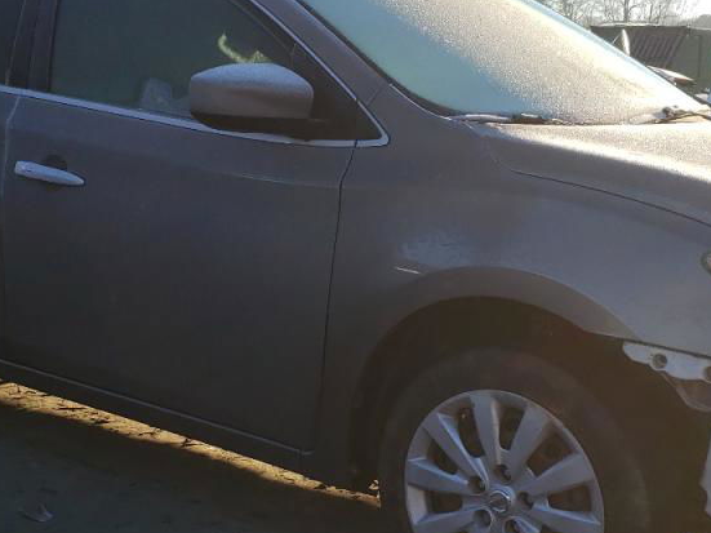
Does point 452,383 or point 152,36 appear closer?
point 452,383

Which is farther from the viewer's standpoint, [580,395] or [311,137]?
[311,137]

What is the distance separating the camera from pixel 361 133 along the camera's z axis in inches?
137

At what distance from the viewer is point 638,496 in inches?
115

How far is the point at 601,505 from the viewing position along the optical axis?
9.75 ft

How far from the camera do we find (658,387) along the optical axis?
2.93 meters

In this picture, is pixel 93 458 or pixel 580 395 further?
pixel 93 458

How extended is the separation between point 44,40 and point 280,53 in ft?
3.38

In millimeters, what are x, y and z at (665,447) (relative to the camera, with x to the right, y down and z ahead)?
(701, 409, 2940)

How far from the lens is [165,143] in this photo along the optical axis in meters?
3.85

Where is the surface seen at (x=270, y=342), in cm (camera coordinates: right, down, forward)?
(-23, 21, 357)

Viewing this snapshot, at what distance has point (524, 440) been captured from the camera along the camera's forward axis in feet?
10.1

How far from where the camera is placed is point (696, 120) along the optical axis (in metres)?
3.99

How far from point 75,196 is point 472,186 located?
4.52 feet

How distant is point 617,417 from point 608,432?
4 cm

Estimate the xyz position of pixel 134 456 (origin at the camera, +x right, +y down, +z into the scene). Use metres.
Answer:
(-0.79, 0.68, 4.63)

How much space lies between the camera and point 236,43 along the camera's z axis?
3816mm

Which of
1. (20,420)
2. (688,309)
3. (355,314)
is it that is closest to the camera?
(688,309)

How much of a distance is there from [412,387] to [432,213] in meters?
0.44

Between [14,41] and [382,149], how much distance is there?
1.60 m

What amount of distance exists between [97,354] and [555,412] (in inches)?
62.5

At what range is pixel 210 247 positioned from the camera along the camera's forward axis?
12.1 ft

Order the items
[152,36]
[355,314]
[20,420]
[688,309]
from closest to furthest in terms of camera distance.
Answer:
[688,309]
[355,314]
[152,36]
[20,420]
